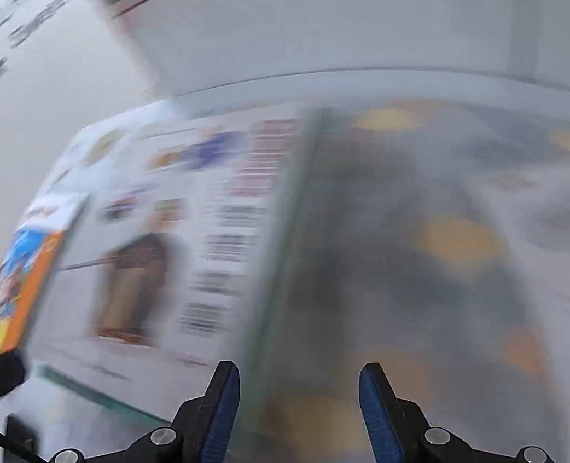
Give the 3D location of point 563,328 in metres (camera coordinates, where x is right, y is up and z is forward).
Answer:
(0.156, -0.047, 0.136)

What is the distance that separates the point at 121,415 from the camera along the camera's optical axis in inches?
7.67

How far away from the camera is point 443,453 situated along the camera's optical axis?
5.6 centimetres

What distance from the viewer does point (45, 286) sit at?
32.4cm

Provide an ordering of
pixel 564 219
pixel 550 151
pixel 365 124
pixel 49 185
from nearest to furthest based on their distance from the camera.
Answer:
pixel 564 219
pixel 550 151
pixel 365 124
pixel 49 185

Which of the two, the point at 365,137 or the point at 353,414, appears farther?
the point at 365,137

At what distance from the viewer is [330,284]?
20.1cm

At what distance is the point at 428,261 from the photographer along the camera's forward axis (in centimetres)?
18.9

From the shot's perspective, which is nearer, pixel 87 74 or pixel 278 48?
pixel 278 48

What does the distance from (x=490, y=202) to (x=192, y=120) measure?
340 mm

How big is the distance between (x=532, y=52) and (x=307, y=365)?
1.273 feet

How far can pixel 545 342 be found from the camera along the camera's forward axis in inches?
5.39

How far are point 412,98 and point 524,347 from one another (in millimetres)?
238

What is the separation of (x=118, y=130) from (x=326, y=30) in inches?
13.66

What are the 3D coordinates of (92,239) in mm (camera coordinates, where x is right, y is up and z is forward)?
(-210, -2, 328)

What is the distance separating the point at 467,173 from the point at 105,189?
39.2 cm

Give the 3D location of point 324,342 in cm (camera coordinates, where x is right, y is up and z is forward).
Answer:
(2.2, -6.2, 18.2)

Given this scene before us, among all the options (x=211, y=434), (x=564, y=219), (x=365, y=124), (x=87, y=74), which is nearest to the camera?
(x=211, y=434)

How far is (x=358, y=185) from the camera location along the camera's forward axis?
9.50 inches

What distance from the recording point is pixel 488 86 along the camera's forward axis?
27.4 cm

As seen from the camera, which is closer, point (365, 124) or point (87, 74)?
point (365, 124)

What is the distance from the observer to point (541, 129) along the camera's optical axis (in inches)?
8.76

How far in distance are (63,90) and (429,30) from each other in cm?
152.3
